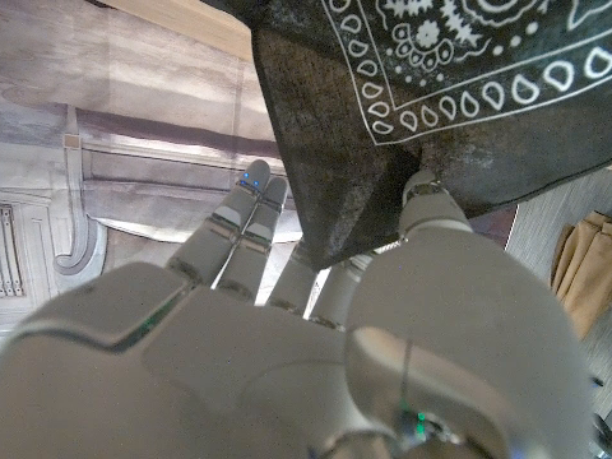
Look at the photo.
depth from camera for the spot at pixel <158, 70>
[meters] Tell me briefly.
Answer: Approximately 0.555 metres.
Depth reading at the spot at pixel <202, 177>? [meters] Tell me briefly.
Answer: 0.637 metres from the camera.
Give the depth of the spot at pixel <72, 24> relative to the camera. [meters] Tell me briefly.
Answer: 0.492 metres.
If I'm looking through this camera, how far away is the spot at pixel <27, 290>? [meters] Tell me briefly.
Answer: 0.576 metres or so.
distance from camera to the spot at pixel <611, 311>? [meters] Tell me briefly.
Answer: Depth: 1.537 metres.
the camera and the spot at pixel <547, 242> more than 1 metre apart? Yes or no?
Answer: Yes
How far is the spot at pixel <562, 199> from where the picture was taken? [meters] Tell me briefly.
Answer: 1.706 metres from the camera.
